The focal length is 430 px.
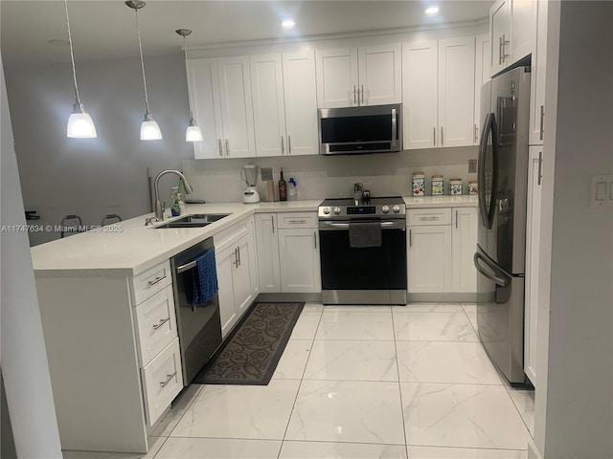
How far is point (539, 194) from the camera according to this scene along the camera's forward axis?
209 centimetres

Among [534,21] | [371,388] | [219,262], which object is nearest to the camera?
[534,21]

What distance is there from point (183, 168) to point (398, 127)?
224 cm

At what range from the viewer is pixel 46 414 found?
0.77 meters

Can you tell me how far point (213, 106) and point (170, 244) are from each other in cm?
213

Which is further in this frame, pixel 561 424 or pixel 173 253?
pixel 173 253

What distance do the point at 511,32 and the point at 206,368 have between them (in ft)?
9.10

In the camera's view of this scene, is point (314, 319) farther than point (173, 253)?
Yes

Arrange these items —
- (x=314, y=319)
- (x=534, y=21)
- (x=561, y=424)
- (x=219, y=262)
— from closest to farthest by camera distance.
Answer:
1. (x=561, y=424)
2. (x=534, y=21)
3. (x=219, y=262)
4. (x=314, y=319)

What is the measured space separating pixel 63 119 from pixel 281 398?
154 inches

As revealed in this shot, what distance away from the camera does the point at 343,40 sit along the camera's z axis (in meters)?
3.90

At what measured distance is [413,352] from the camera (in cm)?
299

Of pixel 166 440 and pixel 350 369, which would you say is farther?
pixel 350 369

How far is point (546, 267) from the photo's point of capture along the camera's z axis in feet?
5.23

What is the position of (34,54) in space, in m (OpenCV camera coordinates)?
(-2.56, -1.65, 4.05)

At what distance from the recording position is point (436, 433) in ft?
6.93

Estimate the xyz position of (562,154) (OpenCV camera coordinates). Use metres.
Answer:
(0.89, -0.26, 1.50)

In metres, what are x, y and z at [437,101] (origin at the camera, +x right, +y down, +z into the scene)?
(1.18, -1.15, 3.88)

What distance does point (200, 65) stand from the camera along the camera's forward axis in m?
4.08

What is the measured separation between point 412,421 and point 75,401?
168 cm

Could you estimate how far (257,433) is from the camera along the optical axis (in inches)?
86.4

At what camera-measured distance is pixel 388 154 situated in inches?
168

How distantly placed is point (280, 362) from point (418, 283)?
5.15 ft
